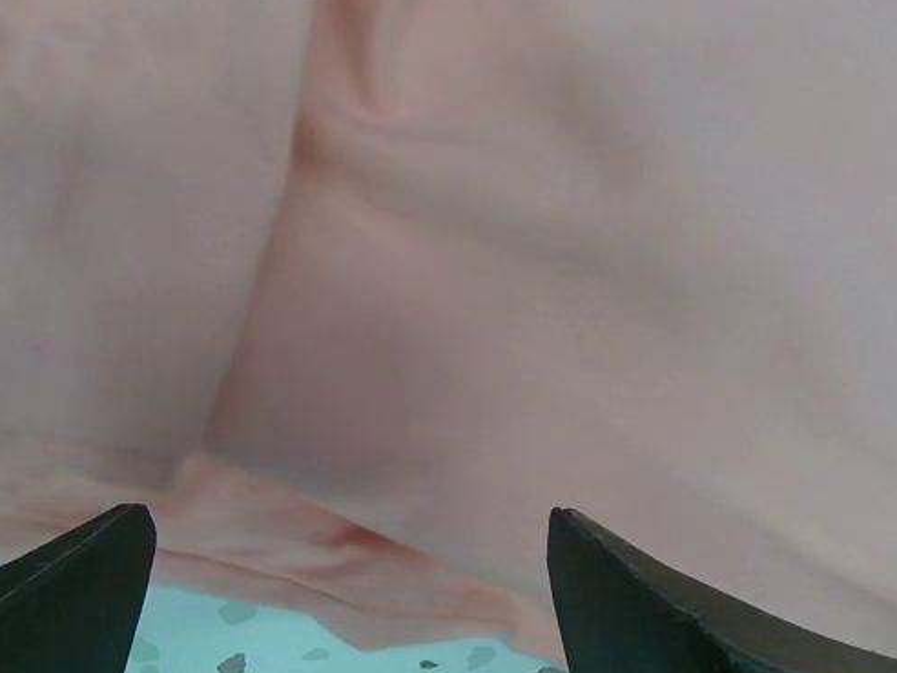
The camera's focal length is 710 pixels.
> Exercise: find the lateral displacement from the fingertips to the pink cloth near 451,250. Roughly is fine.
27 millimetres to the right.
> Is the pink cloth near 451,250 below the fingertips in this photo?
No.
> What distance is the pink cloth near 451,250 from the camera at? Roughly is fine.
Around 199 millimetres.
